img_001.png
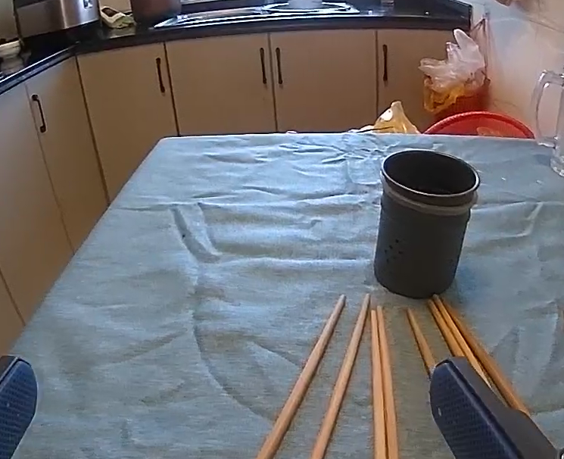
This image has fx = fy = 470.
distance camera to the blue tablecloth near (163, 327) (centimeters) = 35.8
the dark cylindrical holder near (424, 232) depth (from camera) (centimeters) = 34.5
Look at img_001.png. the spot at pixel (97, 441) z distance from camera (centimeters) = 26.3
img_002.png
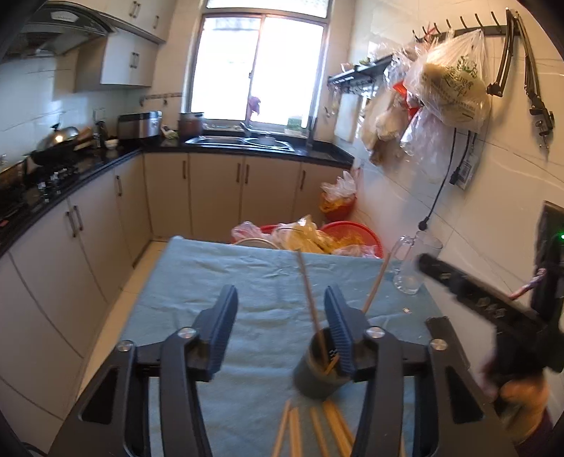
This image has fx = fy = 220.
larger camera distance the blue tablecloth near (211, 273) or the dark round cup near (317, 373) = blue tablecloth
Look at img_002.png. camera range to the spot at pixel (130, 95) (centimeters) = 138.8
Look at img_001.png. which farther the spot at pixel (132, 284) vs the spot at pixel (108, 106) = spot at pixel (108, 106)
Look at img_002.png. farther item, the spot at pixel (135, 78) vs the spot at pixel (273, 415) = spot at pixel (135, 78)
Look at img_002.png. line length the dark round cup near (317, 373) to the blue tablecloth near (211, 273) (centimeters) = 31.5
